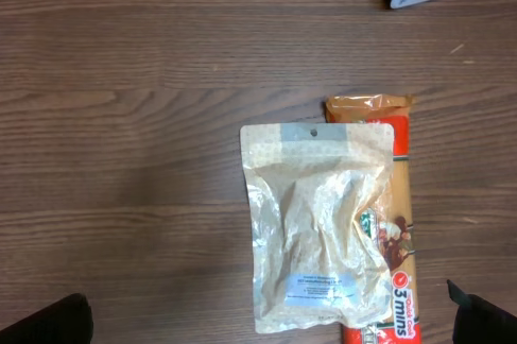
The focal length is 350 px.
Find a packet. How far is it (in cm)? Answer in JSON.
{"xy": [316, 165], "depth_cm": 37.4}
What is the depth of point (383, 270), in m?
0.361
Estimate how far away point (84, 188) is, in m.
0.364
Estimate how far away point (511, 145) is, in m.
0.422
